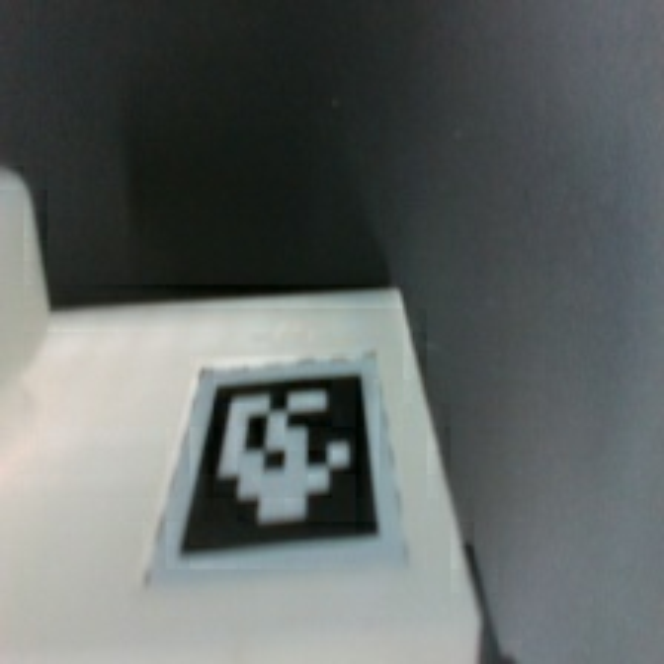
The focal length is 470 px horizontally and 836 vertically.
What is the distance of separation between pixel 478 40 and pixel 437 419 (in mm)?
39

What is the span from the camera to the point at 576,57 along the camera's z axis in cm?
7.6

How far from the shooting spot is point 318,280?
0.08 meters

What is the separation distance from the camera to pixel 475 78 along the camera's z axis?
75mm

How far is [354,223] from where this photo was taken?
8.0cm

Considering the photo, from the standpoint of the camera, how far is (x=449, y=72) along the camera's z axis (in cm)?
7.5

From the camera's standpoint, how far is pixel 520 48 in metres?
0.07

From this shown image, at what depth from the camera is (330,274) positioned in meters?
0.08

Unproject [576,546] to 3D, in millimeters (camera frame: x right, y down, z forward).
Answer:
(50, 26, 98)

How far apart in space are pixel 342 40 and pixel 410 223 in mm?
21

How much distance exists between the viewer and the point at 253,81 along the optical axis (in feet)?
0.24

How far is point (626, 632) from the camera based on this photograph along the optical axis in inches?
4.10

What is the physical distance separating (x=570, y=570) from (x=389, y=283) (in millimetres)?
55

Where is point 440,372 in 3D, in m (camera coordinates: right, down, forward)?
(0.019, 0.005, 0.087)

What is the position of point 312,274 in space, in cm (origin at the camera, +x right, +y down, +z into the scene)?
(-0.4, -0.5, 8.1)

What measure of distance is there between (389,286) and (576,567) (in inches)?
2.17
